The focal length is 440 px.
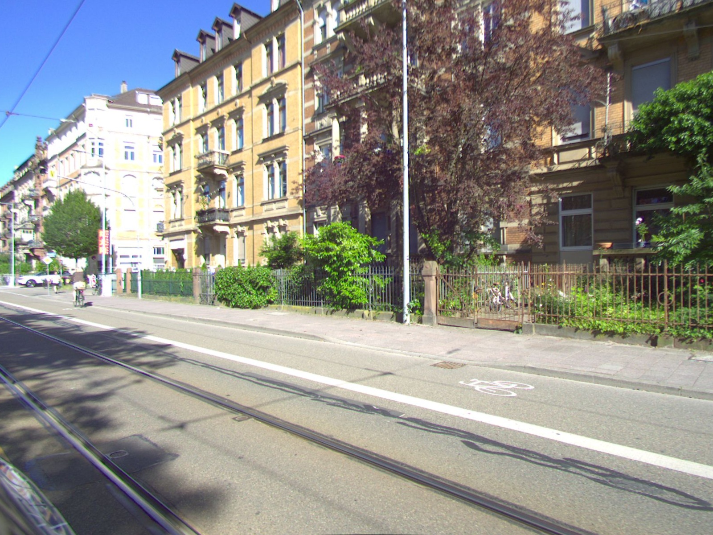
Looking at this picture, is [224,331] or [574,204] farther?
[574,204]

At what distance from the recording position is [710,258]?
850 centimetres

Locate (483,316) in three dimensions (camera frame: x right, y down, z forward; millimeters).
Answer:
(3418, 1285, 11801)

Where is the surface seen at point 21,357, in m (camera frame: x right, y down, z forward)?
(-5.92, 1.55, 8.14)

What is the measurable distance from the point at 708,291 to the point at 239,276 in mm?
14058

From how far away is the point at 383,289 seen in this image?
13633 millimetres

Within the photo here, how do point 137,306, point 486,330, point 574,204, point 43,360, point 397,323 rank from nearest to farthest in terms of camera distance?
point 43,360, point 486,330, point 397,323, point 574,204, point 137,306

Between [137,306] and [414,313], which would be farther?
[137,306]

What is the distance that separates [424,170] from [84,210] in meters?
42.3

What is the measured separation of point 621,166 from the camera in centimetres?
1295

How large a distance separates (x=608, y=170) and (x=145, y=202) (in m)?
50.2

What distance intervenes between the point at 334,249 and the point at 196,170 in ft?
69.7

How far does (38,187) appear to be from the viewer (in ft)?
229

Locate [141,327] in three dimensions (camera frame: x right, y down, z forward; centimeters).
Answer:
(-584, 160, 1238)

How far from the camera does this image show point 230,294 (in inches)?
686

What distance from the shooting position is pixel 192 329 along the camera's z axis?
11.8 meters

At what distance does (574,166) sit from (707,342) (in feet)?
27.2

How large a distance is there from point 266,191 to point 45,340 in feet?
58.0

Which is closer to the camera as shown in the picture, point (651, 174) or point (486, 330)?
point (486, 330)

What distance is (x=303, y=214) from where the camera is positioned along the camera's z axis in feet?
79.3

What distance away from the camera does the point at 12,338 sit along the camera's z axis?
10.6 metres

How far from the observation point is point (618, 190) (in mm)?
13198

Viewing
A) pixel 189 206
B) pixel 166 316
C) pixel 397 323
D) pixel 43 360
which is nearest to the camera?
pixel 43 360
